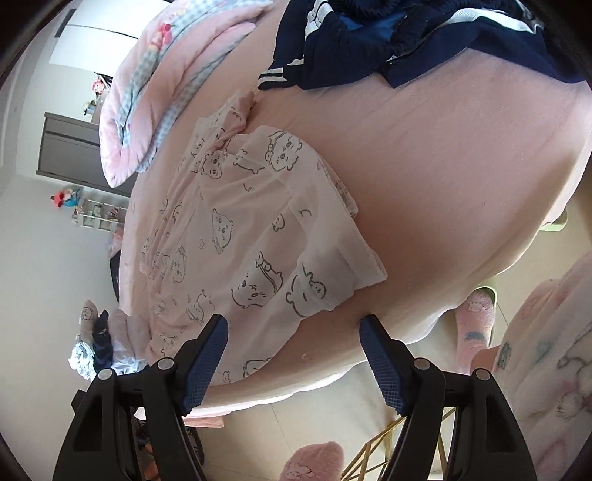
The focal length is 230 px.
The camera is separated from the point at [239, 125] by 24.1 cm.
As far as I can tell, the point at [227, 426] is 90.0 cm from the camera.
The point at [323, 182] sits 12.5 cm from the camera.
From the viewpoint of this photo, the point at [160, 408] is 5.0 cm away.
The range from the camera to the point at [416, 307] is 10.5 cm.
The range from the camera to the point at [173, 283] is 28.2 cm.
The z-distance from the camera to the point at [220, 343] is 10.6 cm.
